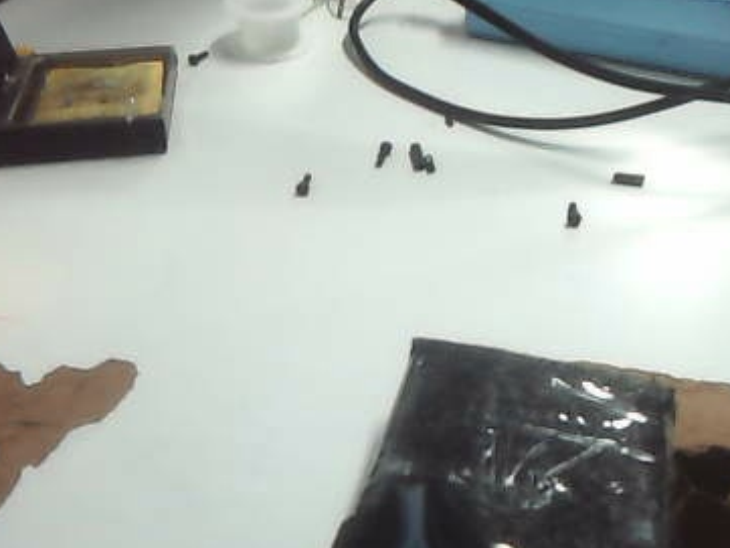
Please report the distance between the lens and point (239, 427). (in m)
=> 0.256 m
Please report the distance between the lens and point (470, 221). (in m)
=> 0.327 m
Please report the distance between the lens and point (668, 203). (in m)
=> 0.329 m
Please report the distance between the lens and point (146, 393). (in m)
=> 0.269 m
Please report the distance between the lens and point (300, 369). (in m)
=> 0.272 m
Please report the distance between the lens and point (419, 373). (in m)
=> 0.221 m
